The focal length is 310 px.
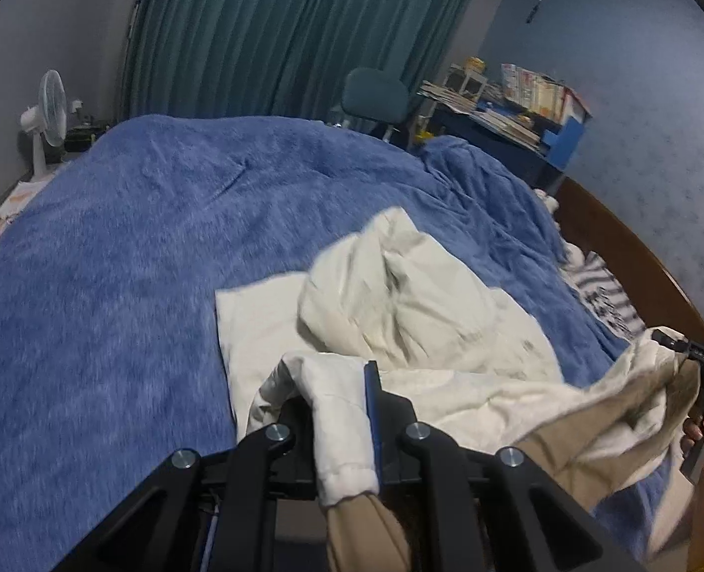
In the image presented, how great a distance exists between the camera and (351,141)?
791 millimetres

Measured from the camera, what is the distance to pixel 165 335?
29.5cm

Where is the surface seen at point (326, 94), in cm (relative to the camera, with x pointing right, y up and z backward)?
(-16.8, 130.2, -178.7)

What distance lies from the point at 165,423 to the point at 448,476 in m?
0.273

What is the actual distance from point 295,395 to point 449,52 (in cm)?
257.5

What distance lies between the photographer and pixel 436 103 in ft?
5.082

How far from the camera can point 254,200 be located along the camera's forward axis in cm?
53.2

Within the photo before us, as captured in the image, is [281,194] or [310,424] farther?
[281,194]

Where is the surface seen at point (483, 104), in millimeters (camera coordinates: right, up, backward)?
(832, 1161, -1567)

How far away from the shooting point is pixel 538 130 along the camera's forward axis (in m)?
1.226

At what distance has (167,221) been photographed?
406 millimetres

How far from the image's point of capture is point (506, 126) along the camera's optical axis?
1054mm

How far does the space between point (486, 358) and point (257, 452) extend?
36.9 centimetres

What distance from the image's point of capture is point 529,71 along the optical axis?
3.879 ft

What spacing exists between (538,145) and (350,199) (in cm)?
114.2

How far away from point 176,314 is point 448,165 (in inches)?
34.49

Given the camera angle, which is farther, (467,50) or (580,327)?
(467,50)

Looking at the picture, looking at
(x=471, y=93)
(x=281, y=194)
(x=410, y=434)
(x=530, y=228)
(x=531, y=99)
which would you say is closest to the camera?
(x=410, y=434)

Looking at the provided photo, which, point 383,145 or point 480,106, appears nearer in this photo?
point 383,145

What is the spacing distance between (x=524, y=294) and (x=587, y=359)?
0.235 m

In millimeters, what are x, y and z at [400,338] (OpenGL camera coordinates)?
(54, -57, -331)

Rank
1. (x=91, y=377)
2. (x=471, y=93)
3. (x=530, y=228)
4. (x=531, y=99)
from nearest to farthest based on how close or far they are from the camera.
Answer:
(x=91, y=377) < (x=530, y=228) < (x=531, y=99) < (x=471, y=93)

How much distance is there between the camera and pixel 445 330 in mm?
347
